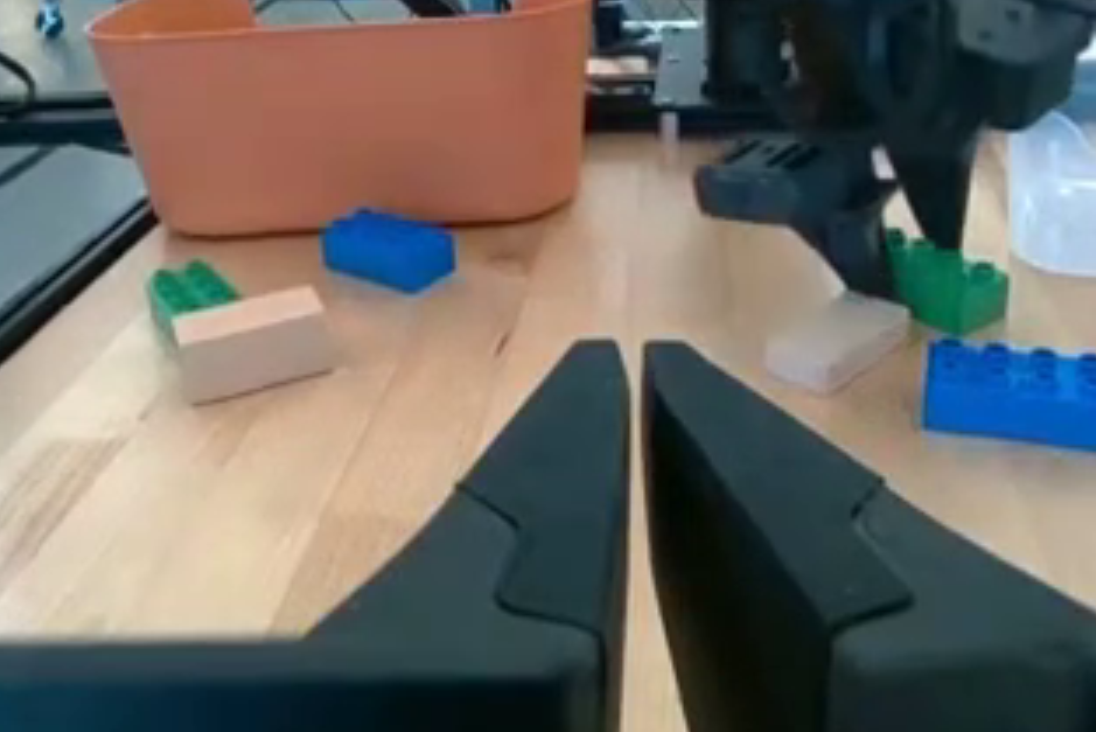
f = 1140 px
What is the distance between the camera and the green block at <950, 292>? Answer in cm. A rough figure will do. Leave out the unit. 46
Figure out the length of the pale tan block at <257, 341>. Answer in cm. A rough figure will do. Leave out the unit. 6
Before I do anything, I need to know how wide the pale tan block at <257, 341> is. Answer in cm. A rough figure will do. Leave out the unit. 4
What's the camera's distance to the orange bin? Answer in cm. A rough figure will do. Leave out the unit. 58
